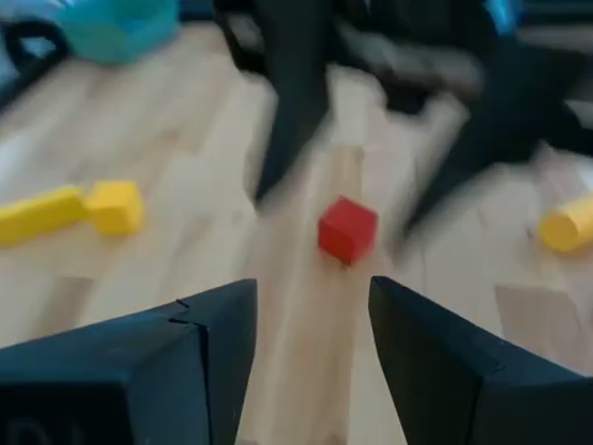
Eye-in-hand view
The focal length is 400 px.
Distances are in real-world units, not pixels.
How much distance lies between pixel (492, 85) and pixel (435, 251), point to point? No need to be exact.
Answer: roughly 17 cm
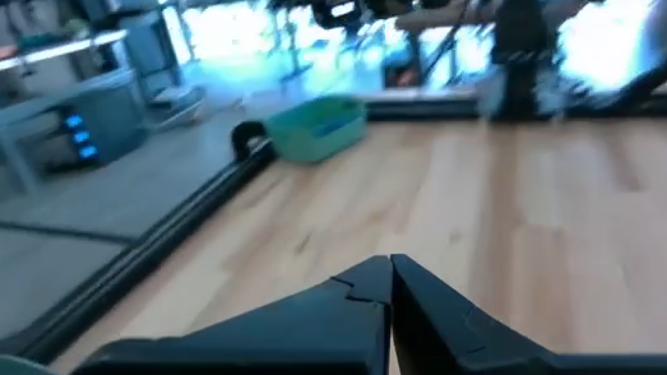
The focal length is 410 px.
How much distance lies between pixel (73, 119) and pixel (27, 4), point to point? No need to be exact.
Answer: roughly 113 cm
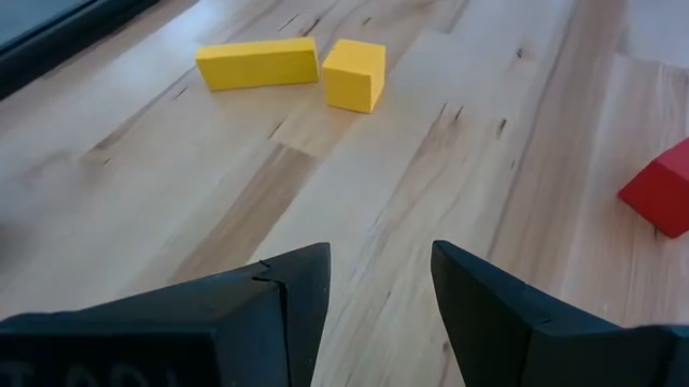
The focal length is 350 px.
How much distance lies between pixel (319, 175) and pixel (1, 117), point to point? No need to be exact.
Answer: roughly 22 cm
